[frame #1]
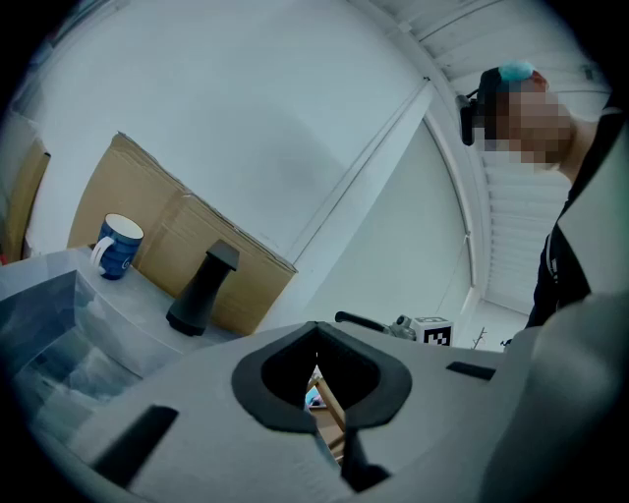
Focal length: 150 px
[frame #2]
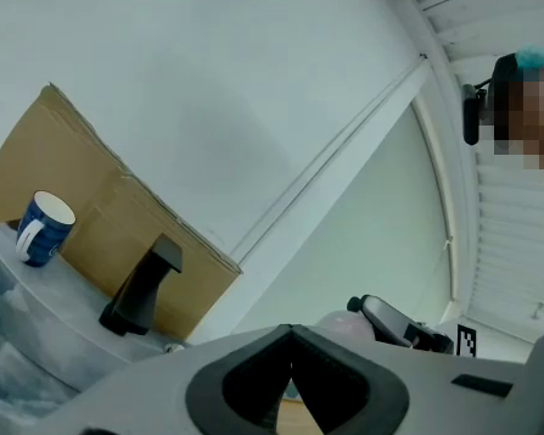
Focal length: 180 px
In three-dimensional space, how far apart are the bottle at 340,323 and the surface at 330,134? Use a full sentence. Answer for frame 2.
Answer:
Between the bottle at 340,323 and the surface at 330,134, the distance is 52.1 centimetres.
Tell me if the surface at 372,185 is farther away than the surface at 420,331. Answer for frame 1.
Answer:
Yep.
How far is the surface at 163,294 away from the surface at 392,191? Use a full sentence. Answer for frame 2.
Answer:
As the crow flies, the surface at 163,294 to the surface at 392,191 is 117.1 centimetres.
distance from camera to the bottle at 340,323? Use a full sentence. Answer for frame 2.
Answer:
In camera coordinates, the bottle at 340,323 has a depth of 18.5 centimetres.
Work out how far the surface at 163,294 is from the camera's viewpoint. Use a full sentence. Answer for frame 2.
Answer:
In camera coordinates, the surface at 163,294 has a depth of 33.0 centimetres.
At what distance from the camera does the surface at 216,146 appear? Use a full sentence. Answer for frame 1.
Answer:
The distance from the camera to the surface at 216,146 is 27.5 centimetres.
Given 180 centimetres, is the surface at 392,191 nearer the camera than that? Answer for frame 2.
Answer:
Yep.
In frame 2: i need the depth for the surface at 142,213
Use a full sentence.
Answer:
The surface at 142,213 is at a depth of 31.7 centimetres.
